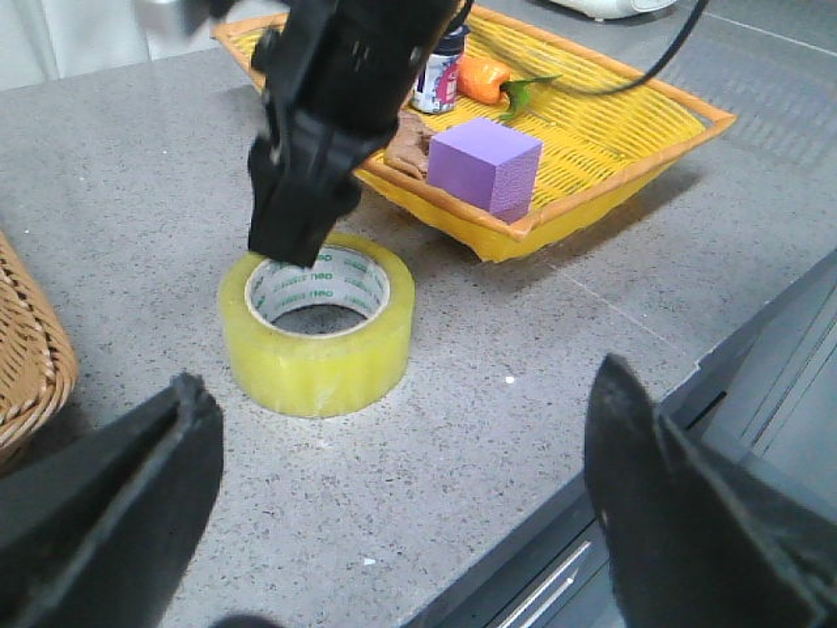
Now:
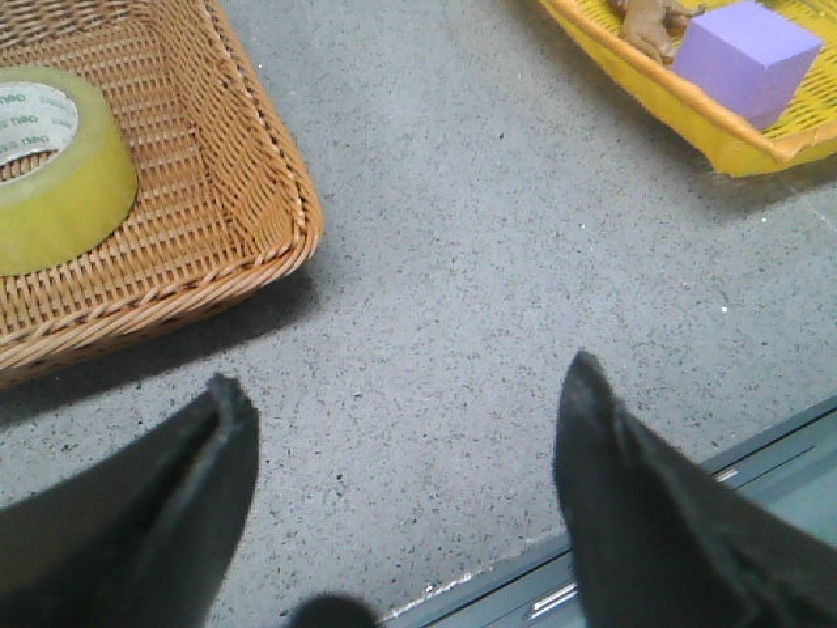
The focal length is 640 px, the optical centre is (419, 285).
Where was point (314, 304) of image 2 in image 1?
hidden
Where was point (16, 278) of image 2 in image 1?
out of view
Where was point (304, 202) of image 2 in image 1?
[53, 351]
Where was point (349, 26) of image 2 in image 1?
[126, 183]
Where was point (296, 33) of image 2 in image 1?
[67, 195]
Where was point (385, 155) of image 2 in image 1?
[167, 295]
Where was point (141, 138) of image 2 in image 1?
out of view
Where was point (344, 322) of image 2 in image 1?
hidden
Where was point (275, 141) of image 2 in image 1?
[23, 297]
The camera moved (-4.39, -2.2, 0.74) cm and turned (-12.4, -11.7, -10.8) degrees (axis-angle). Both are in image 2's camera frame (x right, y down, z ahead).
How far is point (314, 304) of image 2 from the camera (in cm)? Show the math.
Same point in image 1: hidden, so can't triangulate
Depth by eye ≈ 35.6 cm
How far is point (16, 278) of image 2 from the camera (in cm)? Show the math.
Same point in image 1: out of view, so can't triangulate
Depth by eye ≈ 34.6 cm
